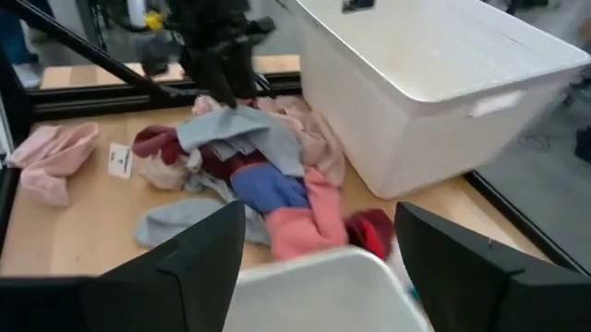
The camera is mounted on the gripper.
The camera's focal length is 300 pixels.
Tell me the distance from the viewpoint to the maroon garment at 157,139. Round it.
42 cm
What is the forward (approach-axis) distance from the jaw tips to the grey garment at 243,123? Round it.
32 cm
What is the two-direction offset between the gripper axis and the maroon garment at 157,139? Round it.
left: 20 cm / down: 6 cm
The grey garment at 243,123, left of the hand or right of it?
left
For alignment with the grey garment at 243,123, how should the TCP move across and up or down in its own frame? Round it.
left: 8 cm / down: 3 cm
